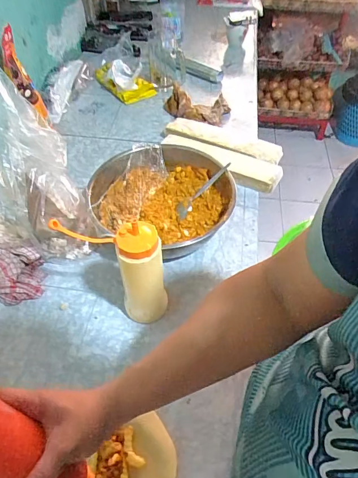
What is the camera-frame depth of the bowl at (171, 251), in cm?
77.2
